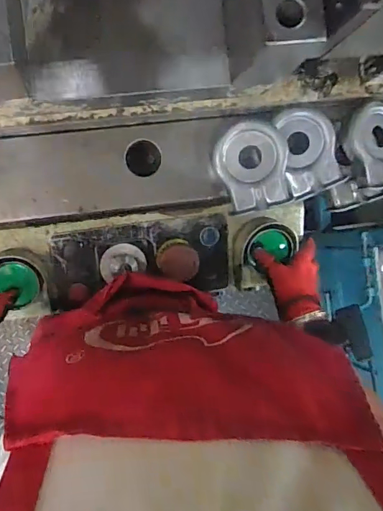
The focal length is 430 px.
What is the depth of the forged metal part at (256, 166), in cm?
59.7
